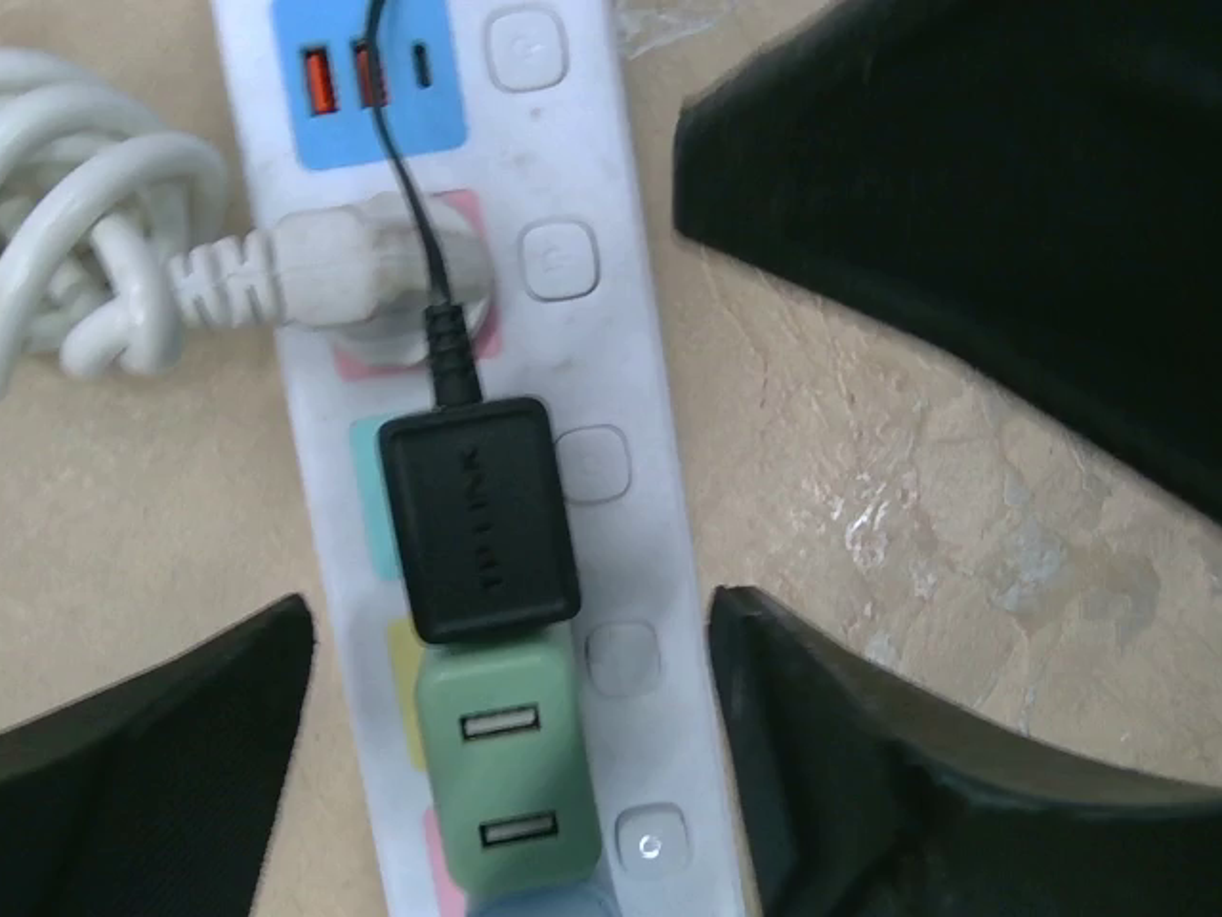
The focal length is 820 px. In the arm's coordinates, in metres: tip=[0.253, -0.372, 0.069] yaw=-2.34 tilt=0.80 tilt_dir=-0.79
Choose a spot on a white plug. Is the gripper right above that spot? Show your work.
White plug: pixel (359, 268)
Spot straight below the gripper: (524, 600)
Offset right in the picture ≈ -0.027 m
Offset up in the picture ≈ 0.057 m
Picture right, in the arm's axes = (cos(yaw), sin(yaw)) = (cos(-2.34), sin(-2.34)) = (-0.696, -0.718)
Picture up, in the arm's axes = (-sin(yaw), cos(yaw)) = (0.718, -0.696)
Move = offset right · picture right + offset up · picture up = -0.027 · (-0.696, -0.718) + 0.057 · (0.718, -0.696) = (0.060, -0.020) m
Target = tip + move = (0.253, -0.372) + (0.060, -0.020) = (0.313, -0.392) m
Distance to move = √(0.060² + (-0.020)²) = 0.063 m
Lined up (within 0.02 m)? 0.063 ≥ 0.02, so no
